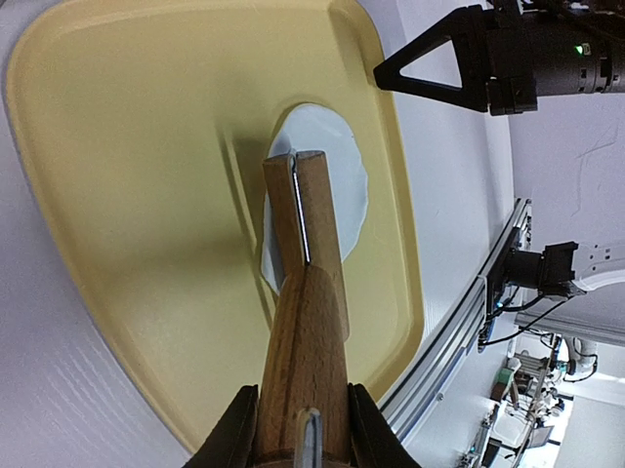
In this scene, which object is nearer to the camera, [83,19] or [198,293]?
[83,19]

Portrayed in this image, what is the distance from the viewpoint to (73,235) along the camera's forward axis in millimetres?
107

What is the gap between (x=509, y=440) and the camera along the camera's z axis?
1969 mm

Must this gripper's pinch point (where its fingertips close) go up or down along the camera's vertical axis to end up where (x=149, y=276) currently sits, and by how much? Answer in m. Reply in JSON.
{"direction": "up", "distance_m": 0.031}

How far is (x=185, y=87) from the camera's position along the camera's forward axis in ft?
0.431

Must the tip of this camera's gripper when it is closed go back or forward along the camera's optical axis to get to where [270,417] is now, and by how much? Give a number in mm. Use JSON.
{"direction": "back", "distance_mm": 26}

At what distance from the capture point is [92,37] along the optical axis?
99 mm

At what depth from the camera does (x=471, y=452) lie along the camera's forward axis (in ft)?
2.177

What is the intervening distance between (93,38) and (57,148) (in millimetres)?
47

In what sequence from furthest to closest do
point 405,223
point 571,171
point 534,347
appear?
point 534,347 > point 571,171 > point 405,223

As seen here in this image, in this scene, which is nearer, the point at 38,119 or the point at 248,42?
the point at 38,119

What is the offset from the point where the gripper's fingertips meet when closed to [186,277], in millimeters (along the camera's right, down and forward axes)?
(-54, -30, 49)

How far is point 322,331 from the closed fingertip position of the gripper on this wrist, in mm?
21

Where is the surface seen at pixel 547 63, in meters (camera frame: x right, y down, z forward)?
(0.138, -0.093, 0.138)

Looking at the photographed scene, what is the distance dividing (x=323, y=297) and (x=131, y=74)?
0.118m

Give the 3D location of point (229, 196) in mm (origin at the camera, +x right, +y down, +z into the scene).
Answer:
(-36, -15, 154)

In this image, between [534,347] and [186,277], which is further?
[534,347]

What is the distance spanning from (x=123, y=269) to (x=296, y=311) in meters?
0.074

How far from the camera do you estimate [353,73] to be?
0.206 m

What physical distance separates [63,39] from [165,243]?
0.319 feet

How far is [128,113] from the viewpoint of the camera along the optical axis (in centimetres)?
11.7

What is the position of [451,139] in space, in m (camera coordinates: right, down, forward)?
(0.158, -0.094, 0.324)

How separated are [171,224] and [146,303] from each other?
1.42 inches

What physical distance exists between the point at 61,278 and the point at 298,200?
0.103 metres

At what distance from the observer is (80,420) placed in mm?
109

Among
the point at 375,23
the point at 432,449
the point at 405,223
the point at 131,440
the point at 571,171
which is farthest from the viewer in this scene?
the point at 571,171

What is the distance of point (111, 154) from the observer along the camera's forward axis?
0.114m
